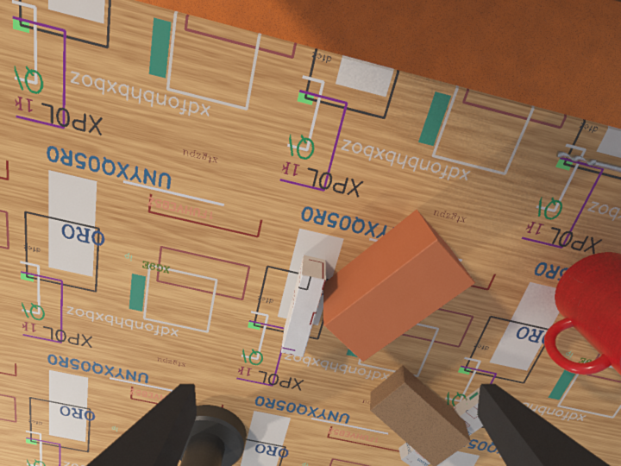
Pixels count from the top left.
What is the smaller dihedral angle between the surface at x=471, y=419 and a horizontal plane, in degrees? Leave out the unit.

0

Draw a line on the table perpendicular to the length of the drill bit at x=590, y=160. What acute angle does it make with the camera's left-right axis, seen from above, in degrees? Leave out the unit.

80

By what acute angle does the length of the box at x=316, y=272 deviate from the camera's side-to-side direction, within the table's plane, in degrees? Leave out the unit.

76

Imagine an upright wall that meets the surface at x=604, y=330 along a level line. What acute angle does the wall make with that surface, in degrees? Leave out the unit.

0

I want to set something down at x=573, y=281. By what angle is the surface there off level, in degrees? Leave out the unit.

90

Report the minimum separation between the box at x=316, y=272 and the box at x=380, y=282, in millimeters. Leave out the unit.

5

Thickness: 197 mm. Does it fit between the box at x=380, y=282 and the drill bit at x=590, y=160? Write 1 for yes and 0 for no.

0

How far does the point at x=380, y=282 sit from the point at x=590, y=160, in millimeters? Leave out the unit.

223

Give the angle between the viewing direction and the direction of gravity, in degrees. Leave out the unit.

22

